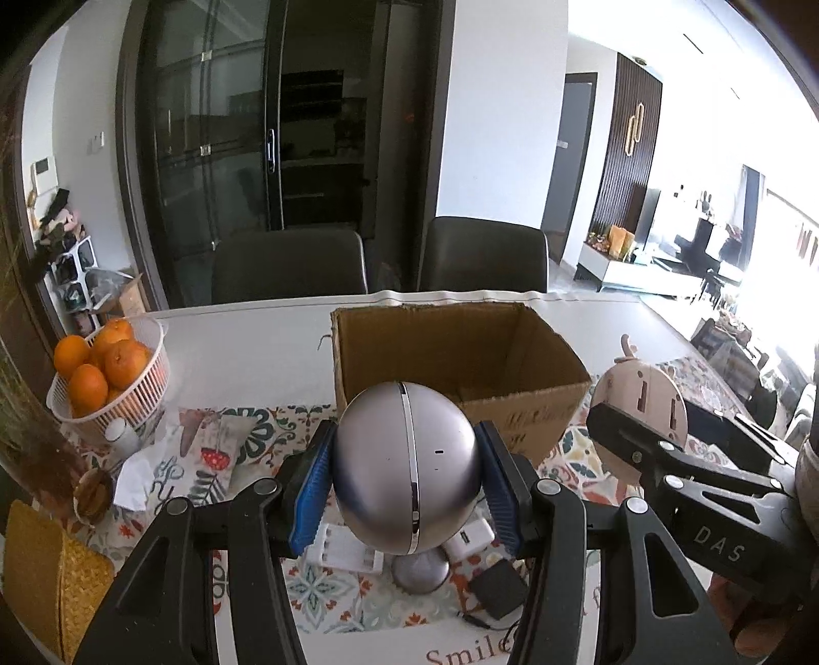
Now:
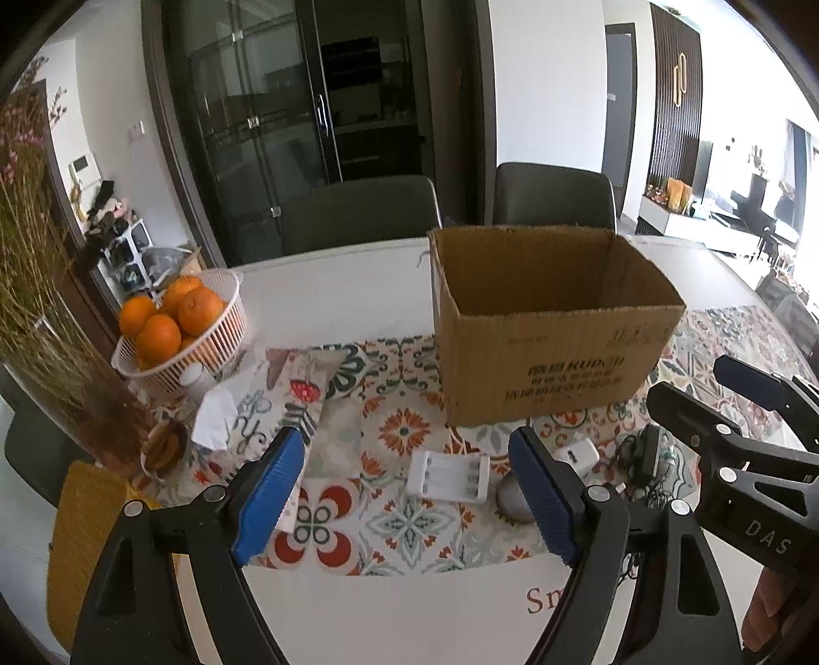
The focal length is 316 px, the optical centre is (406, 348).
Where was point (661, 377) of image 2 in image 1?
[574, 444]
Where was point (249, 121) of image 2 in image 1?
[201, 148]
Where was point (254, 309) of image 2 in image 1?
[179, 358]
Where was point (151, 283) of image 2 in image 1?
[92, 305]
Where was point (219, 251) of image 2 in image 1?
[159, 280]
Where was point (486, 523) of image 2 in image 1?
[383, 591]
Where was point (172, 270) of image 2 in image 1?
[112, 295]
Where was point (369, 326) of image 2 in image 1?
[281, 391]
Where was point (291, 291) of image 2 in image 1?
[213, 344]
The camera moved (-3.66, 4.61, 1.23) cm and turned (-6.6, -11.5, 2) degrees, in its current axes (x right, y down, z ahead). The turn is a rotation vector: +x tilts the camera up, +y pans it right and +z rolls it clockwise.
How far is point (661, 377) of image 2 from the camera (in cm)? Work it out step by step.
Same point in image 1: (574, 444)
Lens distortion: too large to triangulate
Depth by eye: about 32.5 cm
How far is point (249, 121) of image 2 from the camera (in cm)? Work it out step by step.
Same point in image 1: (201, 148)
Lens distortion: too large to triangulate
Depth by eye: about 106.1 cm
